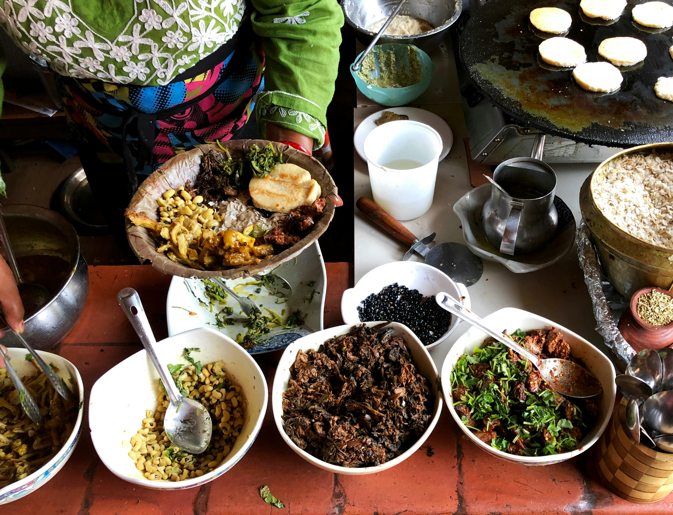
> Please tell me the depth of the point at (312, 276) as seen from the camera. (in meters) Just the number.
0.900
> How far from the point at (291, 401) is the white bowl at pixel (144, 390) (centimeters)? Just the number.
18.5
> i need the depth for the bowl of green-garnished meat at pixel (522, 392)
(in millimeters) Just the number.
718
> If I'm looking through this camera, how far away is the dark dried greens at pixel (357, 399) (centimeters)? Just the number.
73.1
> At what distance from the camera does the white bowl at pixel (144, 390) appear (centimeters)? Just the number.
75.5
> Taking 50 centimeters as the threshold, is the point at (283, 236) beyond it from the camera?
yes
